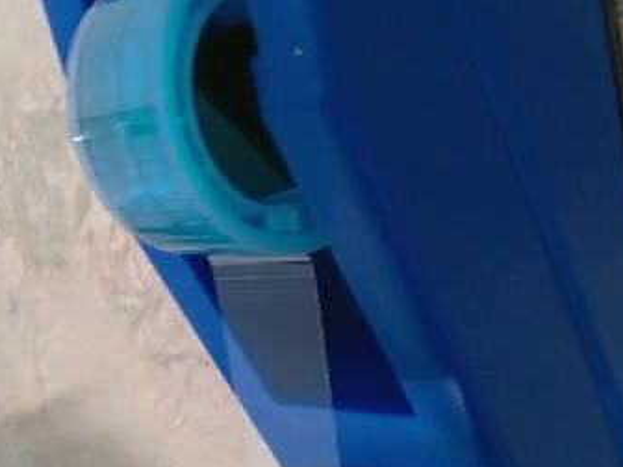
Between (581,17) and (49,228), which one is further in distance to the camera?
(49,228)

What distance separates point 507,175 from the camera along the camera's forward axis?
9.4cm

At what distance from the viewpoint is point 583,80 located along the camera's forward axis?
0.11 metres

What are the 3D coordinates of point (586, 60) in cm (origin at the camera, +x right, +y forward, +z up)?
(4.1, 10.9, 2.5)

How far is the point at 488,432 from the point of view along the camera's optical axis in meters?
0.09

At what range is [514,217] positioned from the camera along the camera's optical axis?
9.4cm

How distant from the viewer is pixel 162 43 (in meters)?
0.08

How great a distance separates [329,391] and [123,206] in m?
0.04

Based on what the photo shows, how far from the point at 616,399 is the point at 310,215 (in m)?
0.06

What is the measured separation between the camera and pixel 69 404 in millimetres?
302

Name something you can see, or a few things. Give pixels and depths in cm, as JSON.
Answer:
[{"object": "dark-blue tape dispenser", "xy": [466, 221], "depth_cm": 8.9}]

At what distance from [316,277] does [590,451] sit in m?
0.05

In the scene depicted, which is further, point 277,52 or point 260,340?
point 260,340

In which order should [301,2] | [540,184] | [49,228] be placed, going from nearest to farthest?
[301,2] → [540,184] → [49,228]

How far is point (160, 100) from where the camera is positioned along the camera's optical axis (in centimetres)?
7.9

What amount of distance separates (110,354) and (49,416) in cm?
7.6

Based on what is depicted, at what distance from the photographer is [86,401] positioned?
11.38 inches

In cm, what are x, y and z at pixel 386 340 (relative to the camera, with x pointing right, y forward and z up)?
(0.9, 9.1, -1.3)
